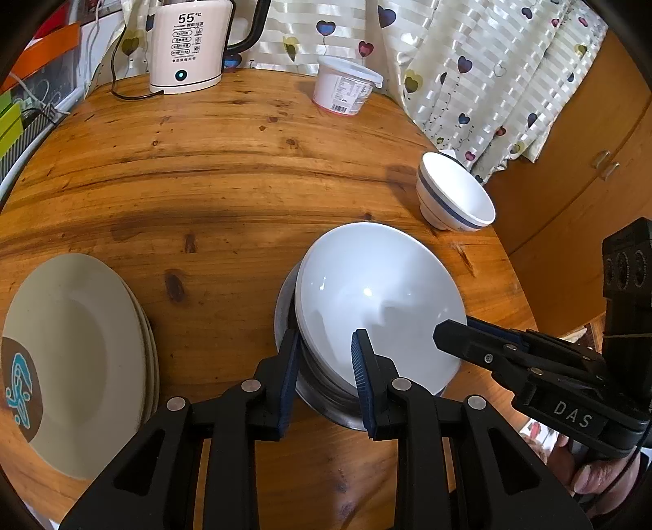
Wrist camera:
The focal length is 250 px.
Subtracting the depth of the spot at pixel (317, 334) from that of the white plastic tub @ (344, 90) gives 8.0 in.
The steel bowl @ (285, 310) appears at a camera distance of 5.3 in.
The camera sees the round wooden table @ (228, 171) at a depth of 9.0 in.
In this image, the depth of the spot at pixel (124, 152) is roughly 7.9 in.
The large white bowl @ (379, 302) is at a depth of 6.9 in.
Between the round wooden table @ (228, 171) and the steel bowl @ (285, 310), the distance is 6.9 in.
